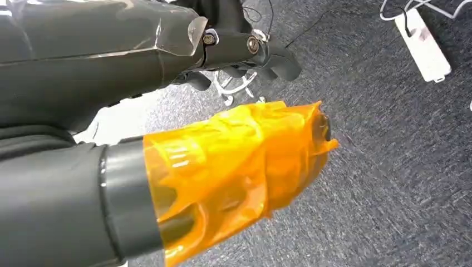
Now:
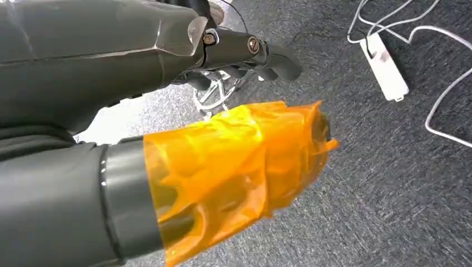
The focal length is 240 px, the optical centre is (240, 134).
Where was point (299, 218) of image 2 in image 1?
[328, 202]
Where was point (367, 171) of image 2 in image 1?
[402, 155]
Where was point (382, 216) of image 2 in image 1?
[419, 201]
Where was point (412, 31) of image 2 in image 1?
[459, 5]
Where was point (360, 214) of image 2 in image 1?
[394, 199]
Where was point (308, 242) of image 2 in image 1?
[338, 226]
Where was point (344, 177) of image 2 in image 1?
[377, 161]
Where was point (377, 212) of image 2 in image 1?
[412, 197]
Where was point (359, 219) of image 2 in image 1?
[393, 204]
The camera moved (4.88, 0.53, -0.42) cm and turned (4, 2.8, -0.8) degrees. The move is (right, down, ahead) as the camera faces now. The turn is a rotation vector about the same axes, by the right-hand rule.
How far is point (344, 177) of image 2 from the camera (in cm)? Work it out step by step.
Match in image 1: (377, 161)
Lens distortion: small
Corrected for the turn = (377, 161) rotated by (-4, -2.8, 0.8) degrees = (363, 179)
Shift in x = 363 − 344 = 19 px
Pixels from centre = 363 − 240 = 123 px
Depth = (focal length × move right − pixels from centre × move ahead) / shift = (240 × 4.88 − 123 × (-0.42)) / 19 = (1171.2 − (-51.66)) / 19 = 1222.86 / 19 = 64.4 cm
